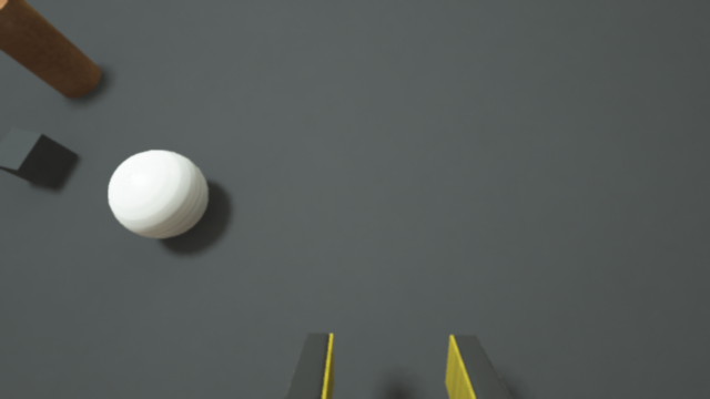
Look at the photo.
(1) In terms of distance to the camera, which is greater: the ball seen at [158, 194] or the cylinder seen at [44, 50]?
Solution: the cylinder
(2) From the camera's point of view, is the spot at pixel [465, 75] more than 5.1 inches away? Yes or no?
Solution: yes
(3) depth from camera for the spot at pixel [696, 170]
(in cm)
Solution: 18.5 centimetres
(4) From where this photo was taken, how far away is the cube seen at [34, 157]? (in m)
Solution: 0.231 metres
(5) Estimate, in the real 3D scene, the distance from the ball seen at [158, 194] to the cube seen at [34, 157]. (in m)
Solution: 0.121 metres
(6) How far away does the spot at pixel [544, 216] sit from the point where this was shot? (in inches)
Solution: 7.4 inches
